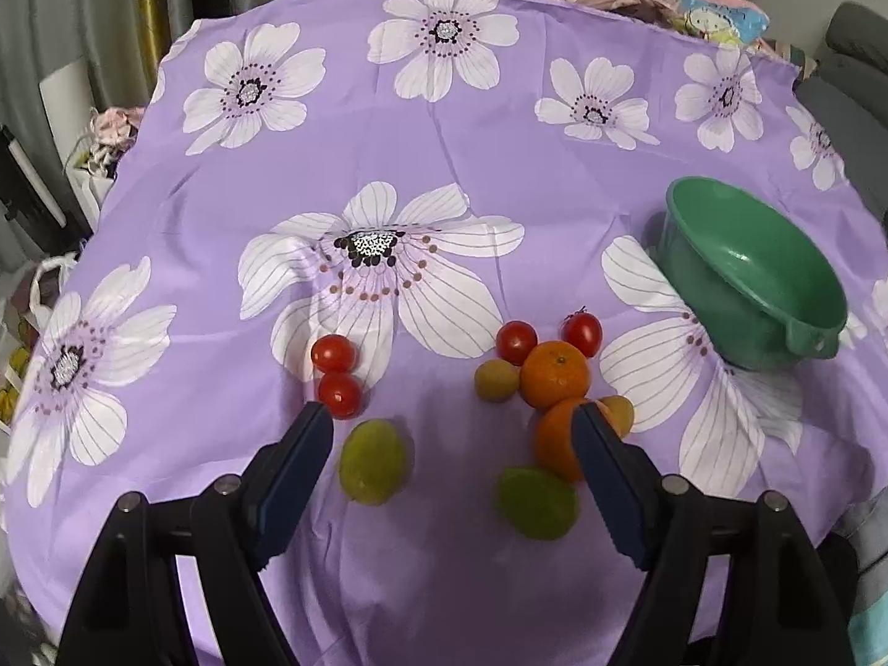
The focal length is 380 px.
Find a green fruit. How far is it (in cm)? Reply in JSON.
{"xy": [374, 455], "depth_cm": 17.0}
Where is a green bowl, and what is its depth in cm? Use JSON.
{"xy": [752, 277], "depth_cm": 31.2}
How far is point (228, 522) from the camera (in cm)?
5.7
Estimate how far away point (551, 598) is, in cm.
14.1
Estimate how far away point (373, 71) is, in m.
0.49
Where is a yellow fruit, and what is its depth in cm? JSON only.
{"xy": [498, 380], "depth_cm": 21.6}
